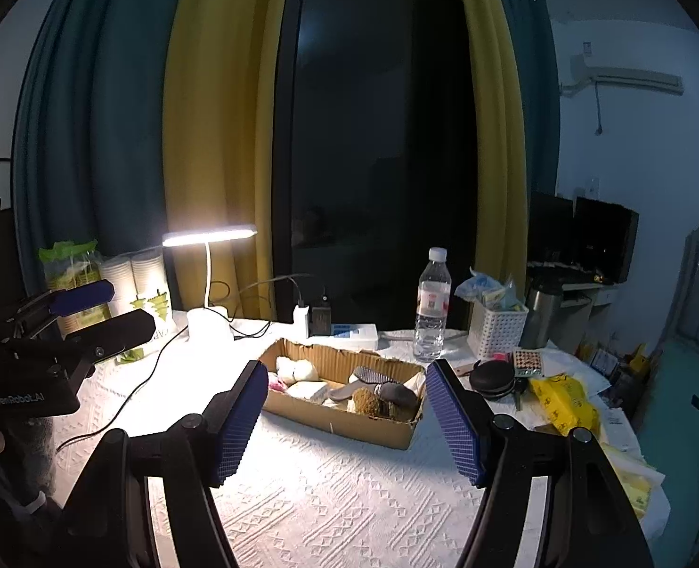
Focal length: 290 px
Camera distance of the lit desk lamp seen at (210,235)? I need it in mm. Number only.
Answer:
412
Camera distance of the shallow cardboard box seen at (337,419)? I need it in mm. Number only.
Answer:
358
Camera distance of the dark pouch seen at (398,393)? I need it in mm. Number only.
Answer:
373
